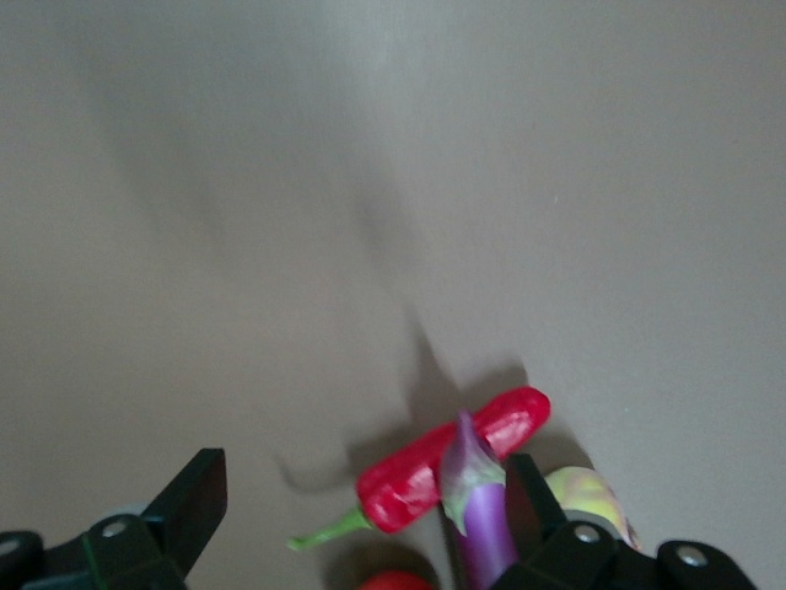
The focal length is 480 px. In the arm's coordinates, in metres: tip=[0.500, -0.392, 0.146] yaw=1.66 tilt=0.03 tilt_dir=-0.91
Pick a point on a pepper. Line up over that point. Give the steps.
Pepper: pixel (408, 481)
Spot straight below the gripper: (387, 370)
Offset right in the image ≈ 0.013 m
Offset up in the image ≈ -0.057 m
Image right, in the arm's axes = (cos(yaw), sin(yaw)) = (cos(1.66), sin(1.66)) = (-0.089, 0.996)
Image up, in the arm's axes = (-sin(yaw), cos(yaw)) = (-0.996, -0.089)
Move = offset right × image right + offset up × image up = 0.013 × (-0.089, 0.996) + (-0.057) × (-0.996, -0.089) = (0.056, 0.018) m
New position = tip + move = (0.500, -0.392) + (0.056, 0.018) = (0.556, -0.374) m
Length of the move = √(0.056² + 0.018²) = 0.059 m
Lined up to begin with (within 0.02 m)? 0.059 ≥ 0.02, so no
